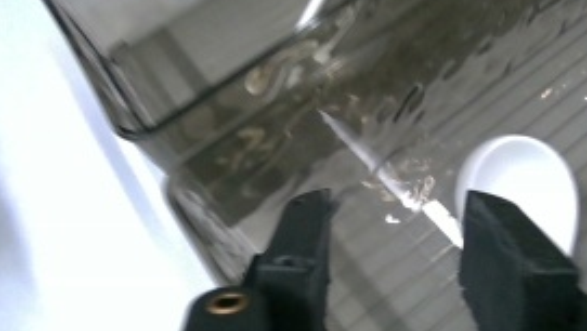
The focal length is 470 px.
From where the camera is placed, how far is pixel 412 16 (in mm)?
177

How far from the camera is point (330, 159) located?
21.2 centimetres

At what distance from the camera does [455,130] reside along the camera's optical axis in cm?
21.2

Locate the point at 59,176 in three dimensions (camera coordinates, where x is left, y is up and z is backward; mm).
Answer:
(122, -6, -265)

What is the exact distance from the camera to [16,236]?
0.824 feet

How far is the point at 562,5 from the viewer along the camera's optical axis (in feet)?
0.75

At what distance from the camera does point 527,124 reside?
204mm

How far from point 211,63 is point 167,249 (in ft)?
0.37

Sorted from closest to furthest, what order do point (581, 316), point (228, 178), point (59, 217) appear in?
point (581, 316) < point (228, 178) < point (59, 217)

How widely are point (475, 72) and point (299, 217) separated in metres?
0.17

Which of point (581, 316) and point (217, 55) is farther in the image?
point (217, 55)

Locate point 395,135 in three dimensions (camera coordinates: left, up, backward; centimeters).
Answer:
(-4.8, 1.4, -21.6)

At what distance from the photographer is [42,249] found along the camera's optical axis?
24.2 cm

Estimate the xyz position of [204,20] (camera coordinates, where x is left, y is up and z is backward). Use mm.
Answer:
(52, 87, -299)

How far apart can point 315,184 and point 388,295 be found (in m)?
0.06

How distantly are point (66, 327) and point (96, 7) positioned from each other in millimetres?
172

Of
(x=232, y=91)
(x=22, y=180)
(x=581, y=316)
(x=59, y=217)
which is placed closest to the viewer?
(x=581, y=316)

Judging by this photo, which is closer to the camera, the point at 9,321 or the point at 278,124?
the point at 278,124

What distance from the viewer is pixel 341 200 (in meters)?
0.21

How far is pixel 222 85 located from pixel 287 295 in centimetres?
10.0

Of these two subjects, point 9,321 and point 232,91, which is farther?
point 9,321

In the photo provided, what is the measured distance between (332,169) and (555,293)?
152 mm

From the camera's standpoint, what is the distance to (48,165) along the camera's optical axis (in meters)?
0.27
